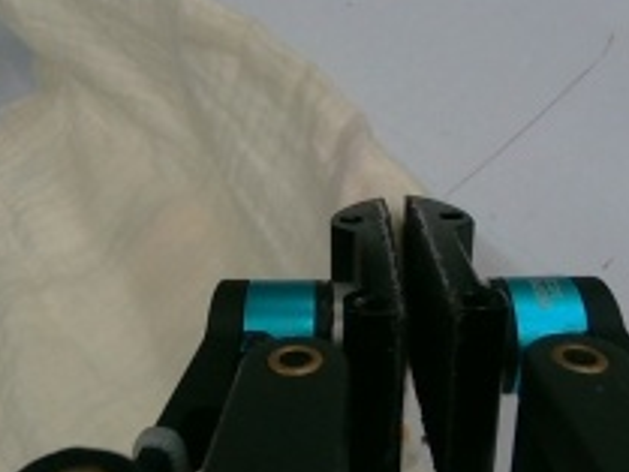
Give the pixel coordinates of the cloth. Return JSON.

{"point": [64, 217]}

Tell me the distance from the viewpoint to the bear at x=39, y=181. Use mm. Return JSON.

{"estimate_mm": null}

